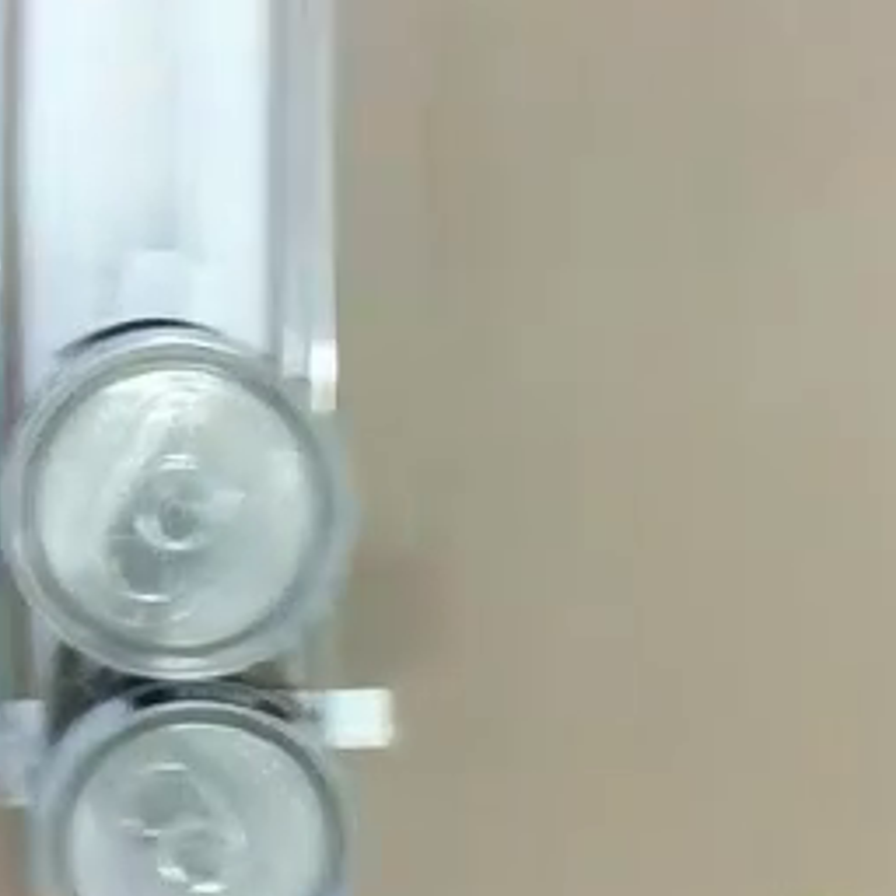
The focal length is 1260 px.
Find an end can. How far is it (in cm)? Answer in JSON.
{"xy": [187, 831], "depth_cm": 20.7}
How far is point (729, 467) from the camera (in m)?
0.374
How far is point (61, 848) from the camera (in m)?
0.204
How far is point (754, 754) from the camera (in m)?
0.395
